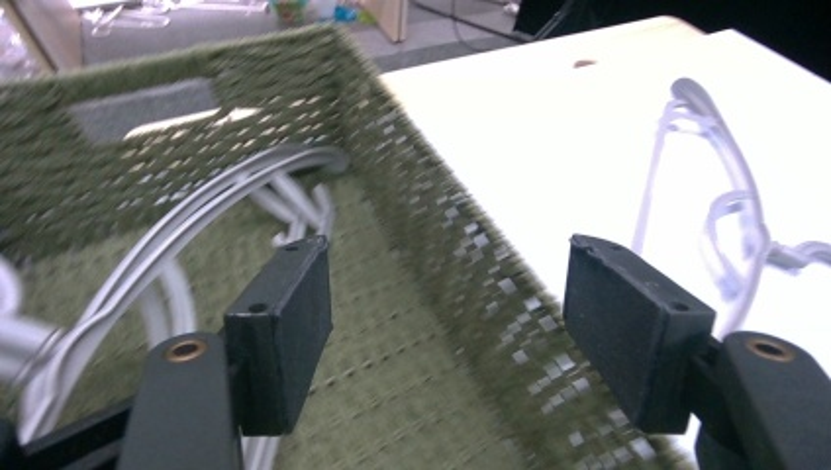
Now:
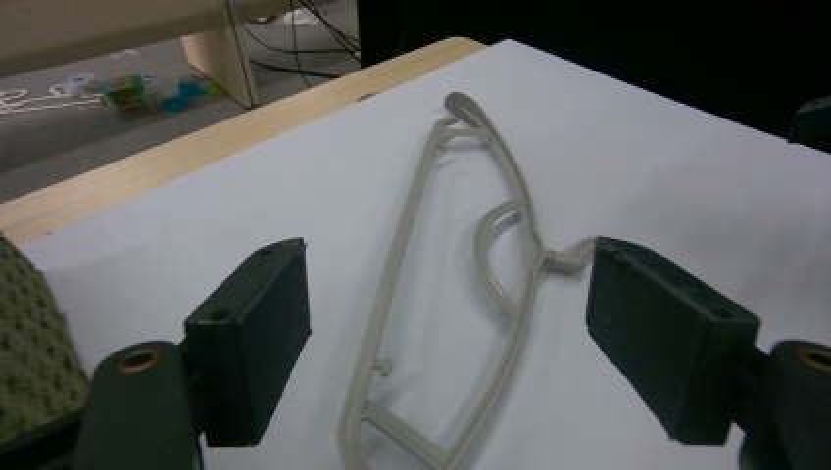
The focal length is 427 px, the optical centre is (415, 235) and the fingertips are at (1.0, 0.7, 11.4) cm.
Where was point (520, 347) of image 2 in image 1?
[744, 315]
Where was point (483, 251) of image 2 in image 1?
[714, 229]
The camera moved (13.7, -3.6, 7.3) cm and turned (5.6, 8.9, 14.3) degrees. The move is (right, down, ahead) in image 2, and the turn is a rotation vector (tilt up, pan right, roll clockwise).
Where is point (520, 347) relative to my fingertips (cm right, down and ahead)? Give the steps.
In image 1: (744, 315)
Lens distortion: small
Corrected for the turn = (744, 315) rotated by (-5.6, -8.9, -14.3) degrees = (666, 279)
Parallax in x = 666 - 520 = 146 px
Pixels from centre = 666 - 415 = 251 px
Depth = (focal length · move right - pixels from centre · move ahead) / parallax = (427 · 13.7 - 251 · 7.3) / 146 = (5849.9 - 1832.3) / 146 = 4017.6 / 146 = 27.5 cm
Right of the camera = (x - centre x) · depth / focal length = (520 - 415) · 27.5 / 427 = 6.8 cm
Down from the camera = (y - centre y) · depth / focal length = (347 - 235) · 27.5 / 427 = 7.2 cm
From the fingertips = (right, down, depth) - fingertips = (6.8, 7.2, 27.5) - (1.0, 0.7, 11.4) = (5.8, 6.5, 16.1) cm
Between the fingers? no
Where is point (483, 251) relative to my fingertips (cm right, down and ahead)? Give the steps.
In image 1: (714, 229)
Lens distortion: small
Corrected for the turn = (714, 229) rotated by (-5.6, -8.9, -14.3) degrees = (619, 210)
Parallax in x = 619 - 483 = 136 px
Pixels from centre = 619 - 415 = 204 px
Depth = (focal length · move right - pixels from centre · move ahead) / parallax = (427 · 13.7 - 204 · 7.3) / 136 = (5849.9 - 1489.2) / 136 = 4360.7 / 136 = 32.1 cm
Right of the camera = (x - centre x) · depth / focal length = (483 - 415) · 32.1 / 427 = 5.1 cm
Down from the camera = (y - centre y) · depth / focal length = (251 - 235) · 32.1 / 427 = 1.2 cm
From the fingertips = (right, down, depth) - fingertips = (5.1, 1.2, 32.1) - (1.0, 0.7, 11.4) = (4.1, 0.5, 20.7) cm
Between the fingers? no
